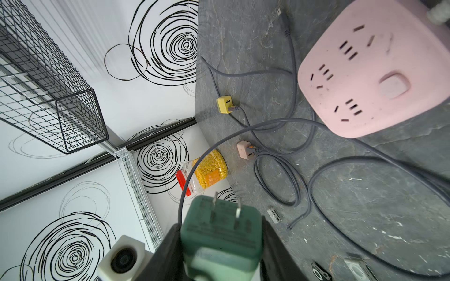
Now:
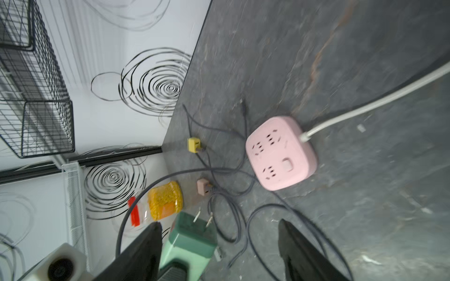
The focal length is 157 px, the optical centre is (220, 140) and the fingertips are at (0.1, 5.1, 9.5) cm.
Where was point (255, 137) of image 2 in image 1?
[315, 58]
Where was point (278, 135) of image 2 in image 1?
[367, 35]
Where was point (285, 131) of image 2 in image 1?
[388, 17]
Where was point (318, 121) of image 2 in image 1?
out of view
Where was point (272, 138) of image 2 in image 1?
[352, 45]
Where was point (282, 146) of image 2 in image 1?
[379, 51]
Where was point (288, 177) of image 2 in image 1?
[396, 108]
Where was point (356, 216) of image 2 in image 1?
out of view
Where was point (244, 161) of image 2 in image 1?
[296, 106]
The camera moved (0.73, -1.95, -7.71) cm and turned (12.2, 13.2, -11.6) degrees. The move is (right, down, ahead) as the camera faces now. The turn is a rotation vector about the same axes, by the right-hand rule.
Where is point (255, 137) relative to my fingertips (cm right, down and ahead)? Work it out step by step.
In image 1: (315, 58)
Lens distortion: small, but non-square pixels can throw off triangulation
Estimated depth ≈ 27.6 cm
Right of the camera = (x - centre x) × depth / focal length = (255 - 220) × 27.6 / 157 = 6.2 cm
Down from the camera = (y - centre y) × depth / focal length = (137 - 140) × 27.6 / 157 = -0.5 cm
From the fingertips = (right, down, depth) - fingertips = (6.2, -0.5, 27.6) - (0.1, 5.1, 9.5) = (6.1, -5.6, 18.1) cm
If I closed now, would that point be between the fingertips? no
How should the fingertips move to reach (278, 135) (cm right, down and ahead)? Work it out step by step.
In image 1: (367, 35)
Lens distortion: small
Corrected for the turn = (367, 35) rotated by (-12.2, -13.2, 11.6) degrees = (312, 110)
Disparity in x = 312 - 278 = 34 px
Pixels from centre = 312 - 220 = 92 px
Depth = (focal length × move right - pixels from centre × move ahead) / disparity = (157 × 0.73 - 92 × (-7.71)) / 34 = (114.61 - (-709.32)) / 34 = 823.93 / 34 = 24.2 cm
Right of the camera ≈ 8.9 cm
Down from the camera ≈ -0.6 cm
From the fingertips = (right, down, depth) - fingertips = (8.9, -0.6, 24.2) - (0.1, 5.1, 9.5) = (8.8, -5.7, 14.7) cm
If I closed now, would that point be between the fingertips? no
